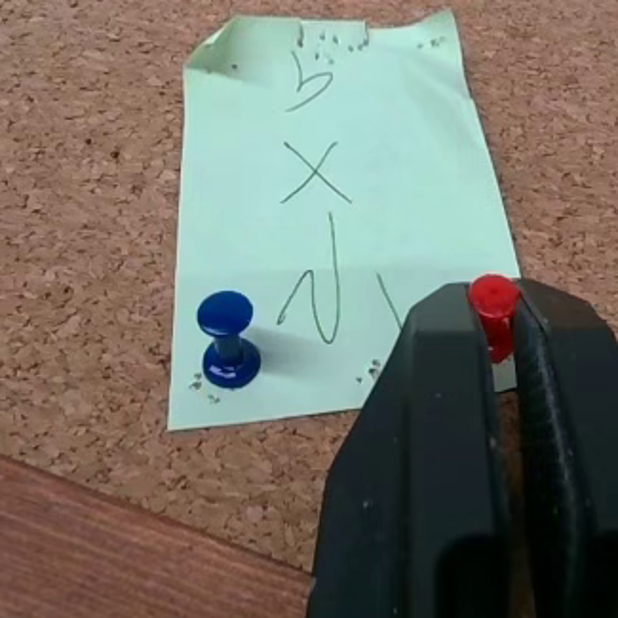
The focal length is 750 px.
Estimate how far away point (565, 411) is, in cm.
7.1
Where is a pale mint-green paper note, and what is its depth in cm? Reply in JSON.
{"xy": [291, 97], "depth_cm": 13.5}
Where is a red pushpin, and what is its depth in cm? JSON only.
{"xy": [493, 295], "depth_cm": 9.8}
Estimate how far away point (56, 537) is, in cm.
8.7
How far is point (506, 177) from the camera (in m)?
0.13
